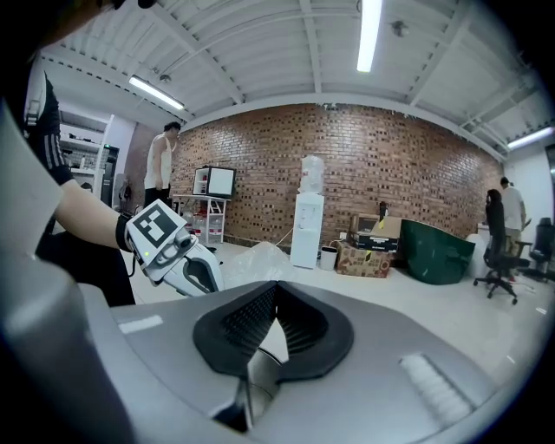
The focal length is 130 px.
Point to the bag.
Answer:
[261,256]

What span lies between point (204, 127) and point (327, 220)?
313.3cm

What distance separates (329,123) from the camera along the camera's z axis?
1664mm

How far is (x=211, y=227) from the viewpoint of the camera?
1947 mm

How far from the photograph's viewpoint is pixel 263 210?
2006 millimetres

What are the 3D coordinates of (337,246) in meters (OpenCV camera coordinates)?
(0.772, 0.370, 1.565)

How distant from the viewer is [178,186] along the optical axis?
2.548 metres

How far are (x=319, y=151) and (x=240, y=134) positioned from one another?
1.410 metres

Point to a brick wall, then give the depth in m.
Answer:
(390, 174), 1.458 m

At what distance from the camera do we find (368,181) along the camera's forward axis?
155.9cm

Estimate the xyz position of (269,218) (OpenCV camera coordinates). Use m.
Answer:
(-0.125, 0.017, 1.985)

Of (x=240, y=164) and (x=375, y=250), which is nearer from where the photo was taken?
(x=375, y=250)

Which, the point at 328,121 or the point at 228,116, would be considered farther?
the point at 228,116

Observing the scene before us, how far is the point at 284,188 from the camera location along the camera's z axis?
1895 millimetres

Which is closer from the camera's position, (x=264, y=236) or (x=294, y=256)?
(x=294, y=256)

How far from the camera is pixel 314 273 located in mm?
1325

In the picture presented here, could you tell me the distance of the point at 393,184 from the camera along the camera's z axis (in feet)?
4.771

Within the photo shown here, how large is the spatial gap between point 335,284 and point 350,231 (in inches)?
32.02

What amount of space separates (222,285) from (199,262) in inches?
2.25
